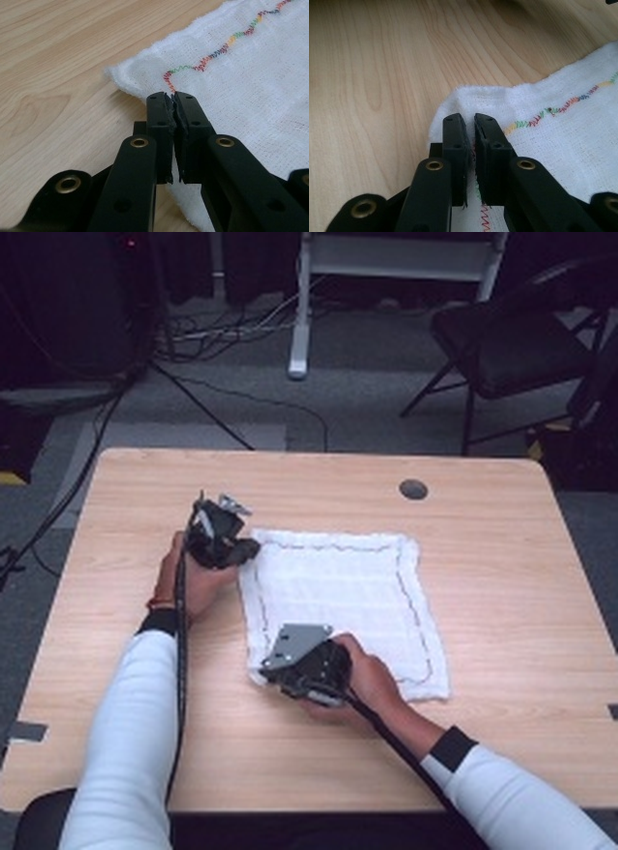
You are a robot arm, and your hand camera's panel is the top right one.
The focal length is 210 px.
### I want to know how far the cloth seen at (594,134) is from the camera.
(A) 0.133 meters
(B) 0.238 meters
A

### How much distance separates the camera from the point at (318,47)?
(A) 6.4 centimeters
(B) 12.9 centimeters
B

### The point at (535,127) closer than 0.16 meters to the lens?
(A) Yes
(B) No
A

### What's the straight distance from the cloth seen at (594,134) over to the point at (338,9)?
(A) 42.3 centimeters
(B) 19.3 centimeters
B

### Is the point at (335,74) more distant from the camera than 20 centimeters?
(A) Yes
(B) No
B

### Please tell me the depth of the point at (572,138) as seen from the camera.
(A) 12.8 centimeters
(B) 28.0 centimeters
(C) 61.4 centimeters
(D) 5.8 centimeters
A

